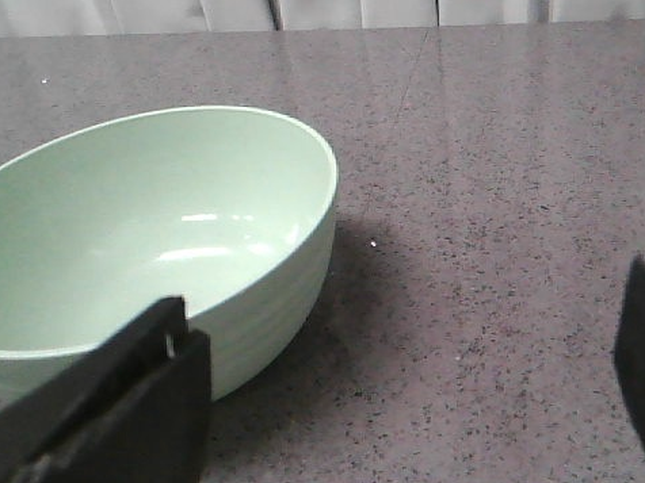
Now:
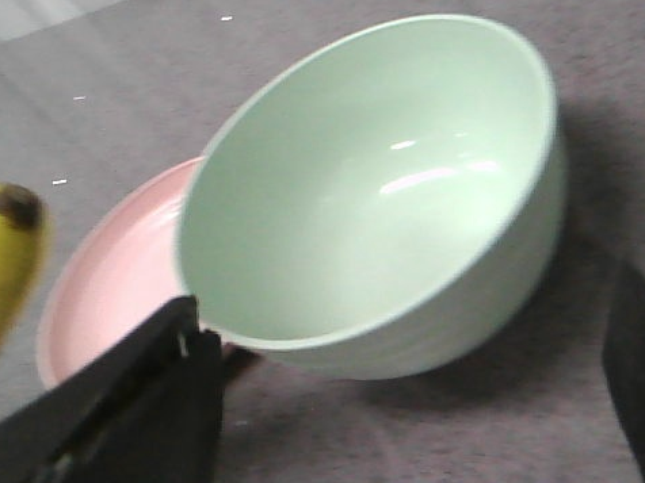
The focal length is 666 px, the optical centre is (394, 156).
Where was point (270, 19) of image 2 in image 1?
[93, 91]
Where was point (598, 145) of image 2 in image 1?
[365, 256]
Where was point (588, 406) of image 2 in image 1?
[290, 477]
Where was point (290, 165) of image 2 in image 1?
[65, 210]
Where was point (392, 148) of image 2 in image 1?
[183, 218]
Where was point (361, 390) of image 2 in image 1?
hidden
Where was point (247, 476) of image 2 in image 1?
out of view
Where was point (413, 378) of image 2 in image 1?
hidden
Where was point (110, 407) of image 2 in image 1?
on the gripper
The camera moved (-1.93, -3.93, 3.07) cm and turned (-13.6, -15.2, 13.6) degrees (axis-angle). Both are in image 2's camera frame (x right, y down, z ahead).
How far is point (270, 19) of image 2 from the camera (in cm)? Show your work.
Match in image 1: (93, 91)
Lens distortion: small
Without the rotation = (93, 91) rotated by (13.6, 15.2, -13.6) degrees = (254, -12)
Parallax in y = -12 - 19 = -31 px
Pixels from centre = -12 - 156 = -168 px
Depth = (focal length · move down - pixels from centre · move ahead) / parallax = (666 · (-3.93) - (-168) · 3.07) / (-31) = (-2617.38 - (-515.76)) / (-31) = -2101.62 / (-31) = 67.8 cm
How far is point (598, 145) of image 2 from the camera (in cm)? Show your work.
Match in image 1: (365, 256)
Lens distortion: small
Without the rotation = (365, 256) rotated by (13.6, 15.2, -13.6) degrees = (549, 81)
Parallax in y = 81 - 145 = -64 px
Pixels from centre = 81 - 156 = -75 px
Depth = (focal length · move down - pixels from centre · move ahead) / parallax = (666 · (-3.93) - (-75) · 3.07) / (-64) = (-2617.38 - (-230.25)) / (-64) = -2387.13 / (-64) = 37.3 cm
